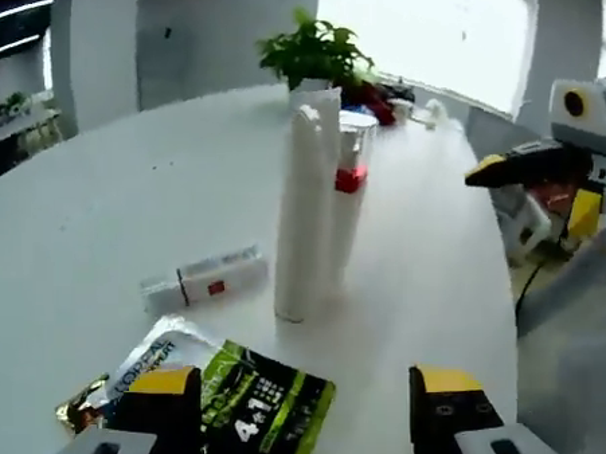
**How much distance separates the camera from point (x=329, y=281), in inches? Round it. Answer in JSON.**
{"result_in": 9}

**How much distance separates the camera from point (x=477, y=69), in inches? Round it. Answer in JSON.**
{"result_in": 63}

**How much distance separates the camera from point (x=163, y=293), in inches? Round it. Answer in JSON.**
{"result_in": 9}

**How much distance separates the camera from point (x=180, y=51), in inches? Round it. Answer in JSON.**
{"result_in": 94}

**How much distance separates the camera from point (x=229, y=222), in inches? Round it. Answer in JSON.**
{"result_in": 14}

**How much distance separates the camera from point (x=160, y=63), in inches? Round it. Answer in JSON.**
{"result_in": 98}

